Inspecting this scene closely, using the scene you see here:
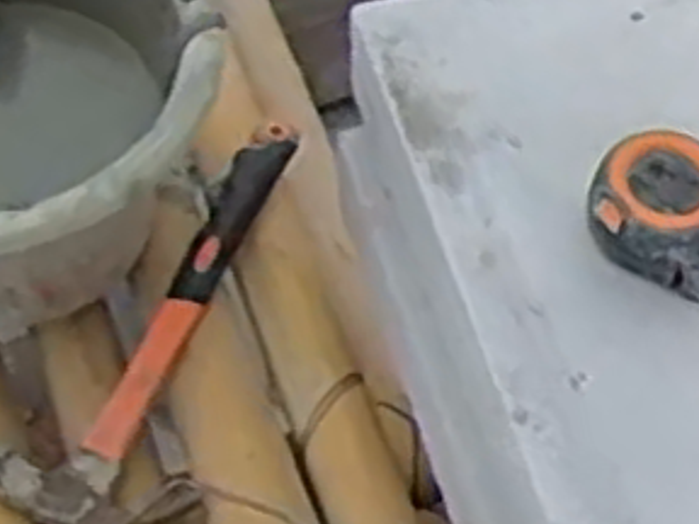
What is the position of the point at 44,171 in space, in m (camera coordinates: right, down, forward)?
(-0.183, -0.055, 0.918)

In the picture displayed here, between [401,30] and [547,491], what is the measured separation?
267 millimetres

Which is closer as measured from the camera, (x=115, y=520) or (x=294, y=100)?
(x=115, y=520)

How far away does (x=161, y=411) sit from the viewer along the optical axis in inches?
33.65

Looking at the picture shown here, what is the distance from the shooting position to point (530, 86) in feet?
2.540

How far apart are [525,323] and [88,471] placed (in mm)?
264

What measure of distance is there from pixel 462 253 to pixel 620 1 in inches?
7.14

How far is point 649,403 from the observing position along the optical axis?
0.678m

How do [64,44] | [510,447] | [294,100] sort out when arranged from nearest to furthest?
[510,447], [64,44], [294,100]

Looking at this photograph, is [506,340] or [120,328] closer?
[506,340]

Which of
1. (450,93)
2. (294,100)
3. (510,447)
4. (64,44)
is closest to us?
(510,447)

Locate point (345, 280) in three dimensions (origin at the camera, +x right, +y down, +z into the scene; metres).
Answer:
(-0.002, 0.011, 0.951)

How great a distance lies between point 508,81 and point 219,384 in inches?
10.13

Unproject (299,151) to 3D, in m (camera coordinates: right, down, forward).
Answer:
(-0.031, -0.069, 0.930)

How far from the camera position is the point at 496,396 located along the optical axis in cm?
68.0

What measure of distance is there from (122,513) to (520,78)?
317 millimetres

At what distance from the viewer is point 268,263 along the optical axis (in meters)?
0.920

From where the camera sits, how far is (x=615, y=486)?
0.655m

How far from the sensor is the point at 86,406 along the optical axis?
0.871 metres

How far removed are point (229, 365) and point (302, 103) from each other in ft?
1.581

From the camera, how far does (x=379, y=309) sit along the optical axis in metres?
0.957

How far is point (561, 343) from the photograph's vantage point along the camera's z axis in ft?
2.278

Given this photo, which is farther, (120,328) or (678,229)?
(120,328)
